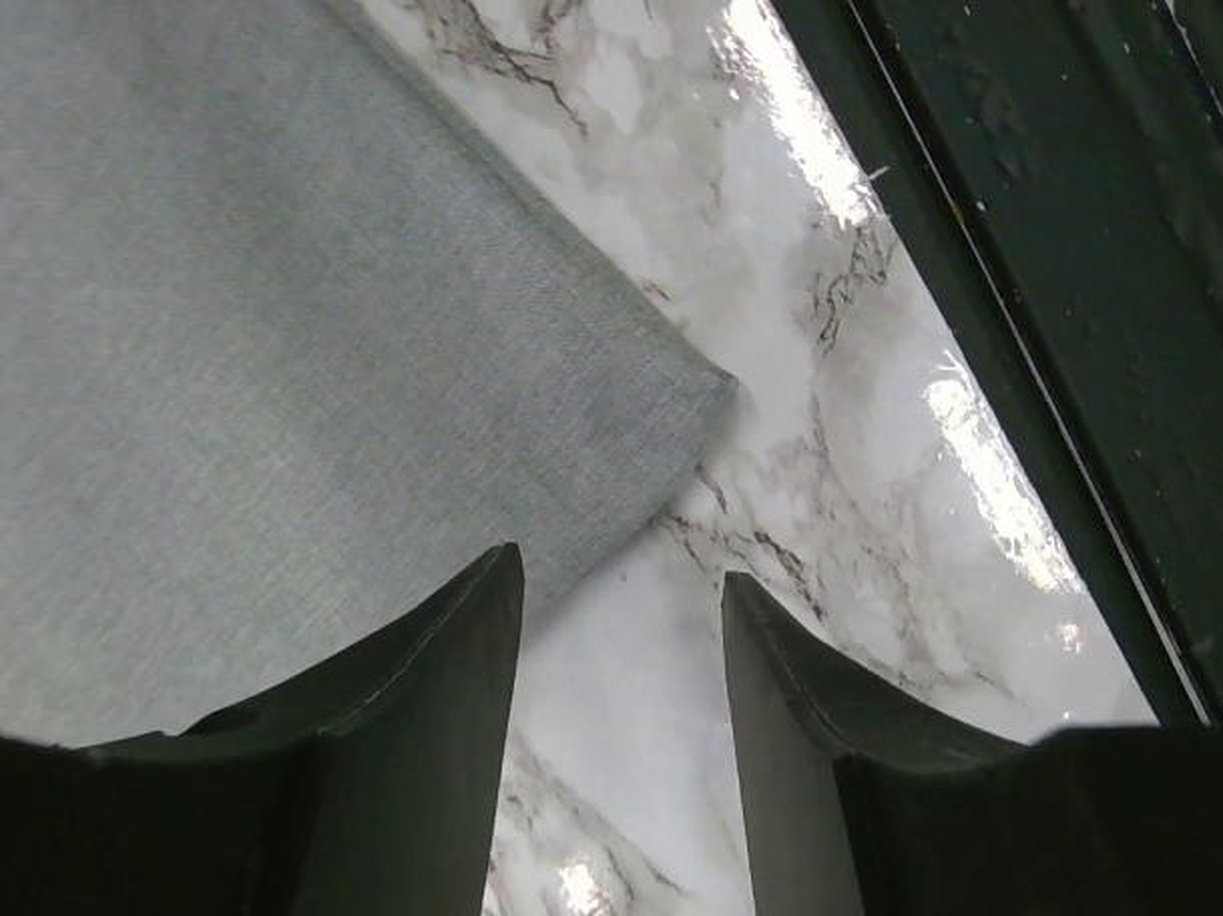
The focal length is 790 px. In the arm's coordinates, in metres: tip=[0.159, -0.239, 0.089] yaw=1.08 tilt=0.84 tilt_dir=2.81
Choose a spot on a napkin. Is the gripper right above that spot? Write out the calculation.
Napkin: pixel (262, 342)
Where the gripper would land: (673, 545)
Gap right in the image ≈ -0.126 m
Gap up in the image ≈ 0.061 m
Image right, in the arm's axes = (cos(yaw), sin(yaw)) = (cos(1.08), sin(1.08)) = (0.471, 0.882)
Image up, in the arm's axes = (-sin(yaw), cos(yaw)) = (-0.882, 0.471)
Move = gap right * image right + gap up * image up = -0.126 * (0.471, 0.882) + 0.061 * (-0.882, 0.471) = (-0.113, -0.082) m
Goal = tip + move = (0.159, -0.239) + (-0.113, -0.082) = (0.046, -0.321) m
Length of the move = sqrt((-0.113)^2 + (-0.082)^2) = 0.140 m
Lined up (within 0.02 m)? 0.140 >= 0.02, so no
